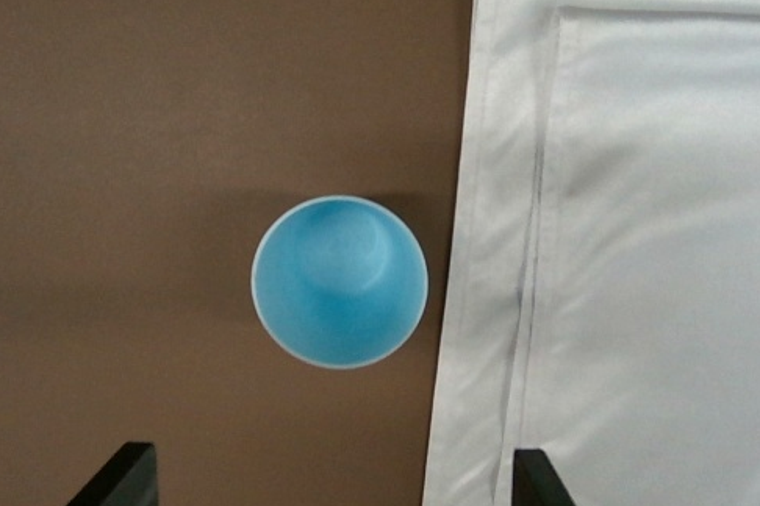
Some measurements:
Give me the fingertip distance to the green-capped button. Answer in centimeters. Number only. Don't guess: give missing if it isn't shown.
missing
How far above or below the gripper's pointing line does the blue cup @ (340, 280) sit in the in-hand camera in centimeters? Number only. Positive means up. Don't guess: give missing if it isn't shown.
+2.8
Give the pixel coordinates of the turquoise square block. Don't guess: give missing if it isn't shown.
missing
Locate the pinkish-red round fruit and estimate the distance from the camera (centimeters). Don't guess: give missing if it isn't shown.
missing
